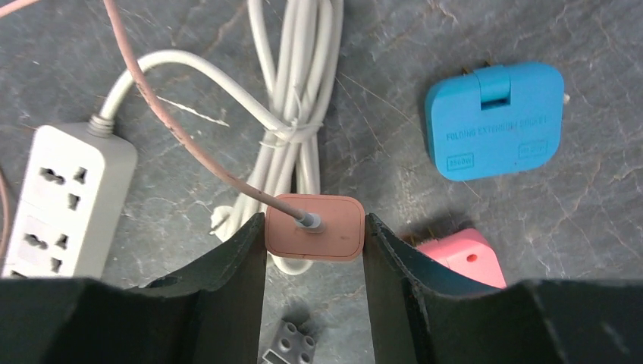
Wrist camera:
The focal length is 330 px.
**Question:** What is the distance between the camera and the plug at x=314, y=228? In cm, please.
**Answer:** About 13.4 cm.

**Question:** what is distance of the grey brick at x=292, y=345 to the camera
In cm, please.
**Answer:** About 21.7 cm.

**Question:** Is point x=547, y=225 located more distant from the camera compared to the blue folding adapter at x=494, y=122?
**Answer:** Yes.

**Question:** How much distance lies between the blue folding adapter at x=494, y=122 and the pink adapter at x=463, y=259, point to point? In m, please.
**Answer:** About 0.075 m.

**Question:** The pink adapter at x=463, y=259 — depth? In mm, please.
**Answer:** About 179 mm.

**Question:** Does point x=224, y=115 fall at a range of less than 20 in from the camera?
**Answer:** Yes.

